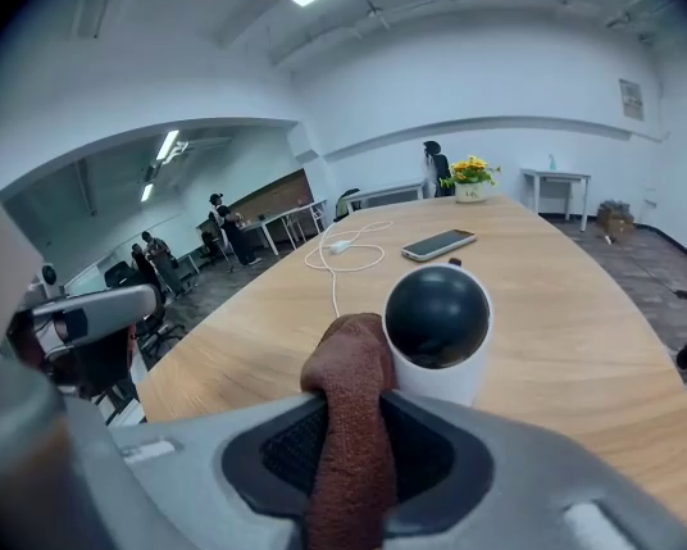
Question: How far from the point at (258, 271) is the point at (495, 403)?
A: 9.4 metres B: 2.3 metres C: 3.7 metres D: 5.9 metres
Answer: C

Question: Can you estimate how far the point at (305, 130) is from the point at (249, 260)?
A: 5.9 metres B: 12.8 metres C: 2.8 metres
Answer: C

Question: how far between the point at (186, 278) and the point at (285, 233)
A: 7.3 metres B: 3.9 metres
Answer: B

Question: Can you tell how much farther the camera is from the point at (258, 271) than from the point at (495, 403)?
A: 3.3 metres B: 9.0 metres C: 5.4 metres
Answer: A

